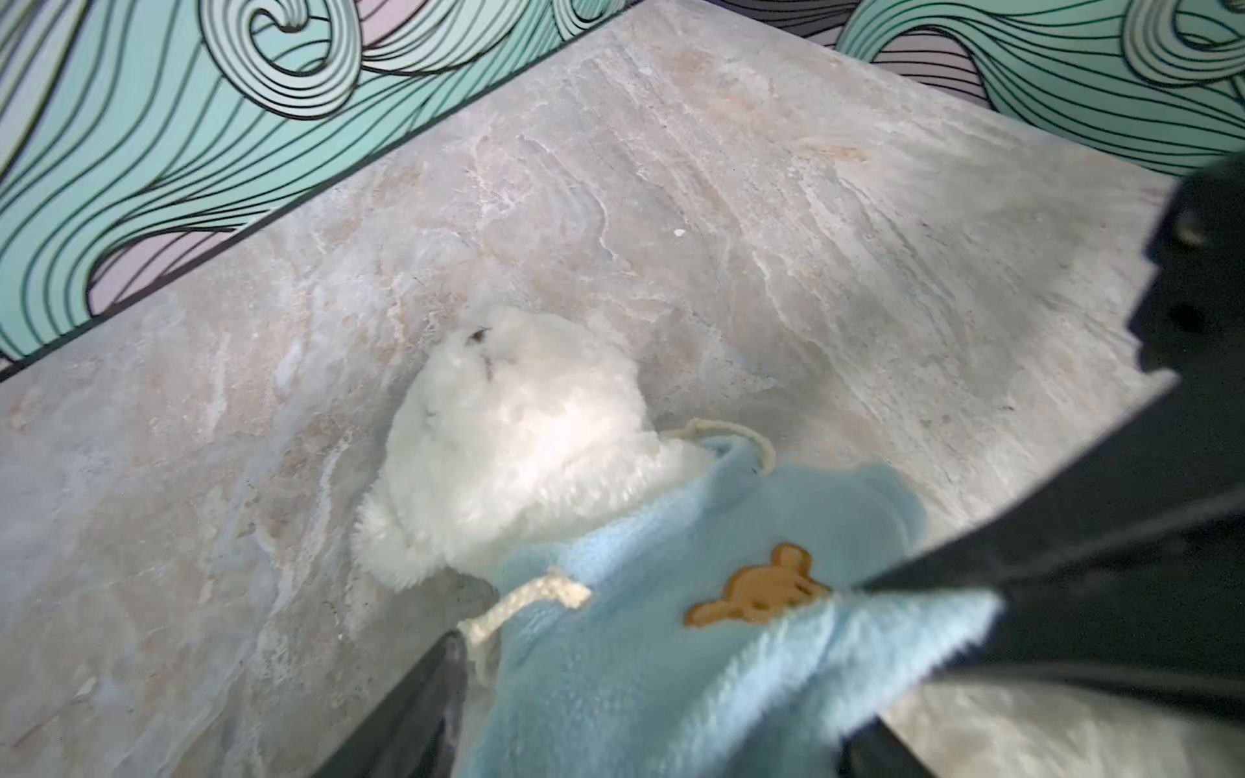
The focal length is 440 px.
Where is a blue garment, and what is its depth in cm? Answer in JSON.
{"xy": [607, 687], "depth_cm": 8.8}
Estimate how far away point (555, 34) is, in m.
0.503
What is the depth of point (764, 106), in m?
0.419
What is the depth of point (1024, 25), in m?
0.421
